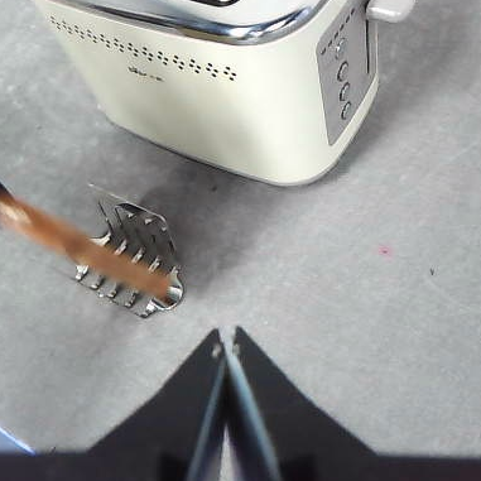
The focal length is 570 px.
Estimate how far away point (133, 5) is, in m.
0.364
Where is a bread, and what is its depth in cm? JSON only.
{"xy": [73, 241], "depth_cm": 35.0}
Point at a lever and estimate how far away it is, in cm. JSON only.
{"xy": [391, 0], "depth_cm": 37.4}
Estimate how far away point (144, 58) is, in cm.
39.7
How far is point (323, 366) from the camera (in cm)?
40.6
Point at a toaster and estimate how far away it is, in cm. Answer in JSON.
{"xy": [217, 46], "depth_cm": 34.6}
